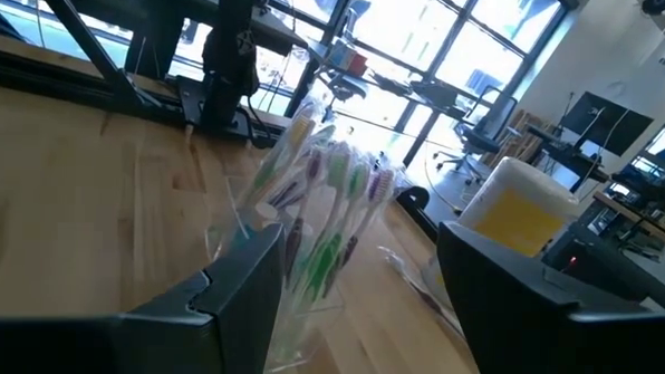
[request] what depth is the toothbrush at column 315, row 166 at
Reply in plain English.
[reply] It's 31.6 centimeters away.
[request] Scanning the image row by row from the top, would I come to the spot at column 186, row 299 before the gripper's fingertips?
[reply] No.
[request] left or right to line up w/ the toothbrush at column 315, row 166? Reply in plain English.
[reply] The answer is left.
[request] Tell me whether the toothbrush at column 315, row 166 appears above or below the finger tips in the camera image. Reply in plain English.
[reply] In the camera image, the toothbrush at column 315, row 166 is above the finger tips.
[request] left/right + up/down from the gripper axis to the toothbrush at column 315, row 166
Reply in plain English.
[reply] Move 2.6 centimeters left and 5.1 centimeters down.
